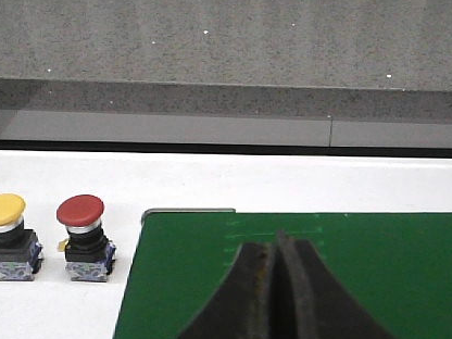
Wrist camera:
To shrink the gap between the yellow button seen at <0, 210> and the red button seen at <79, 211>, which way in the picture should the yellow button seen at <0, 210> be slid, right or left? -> Right.
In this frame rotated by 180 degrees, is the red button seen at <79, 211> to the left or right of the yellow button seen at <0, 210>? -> Left.
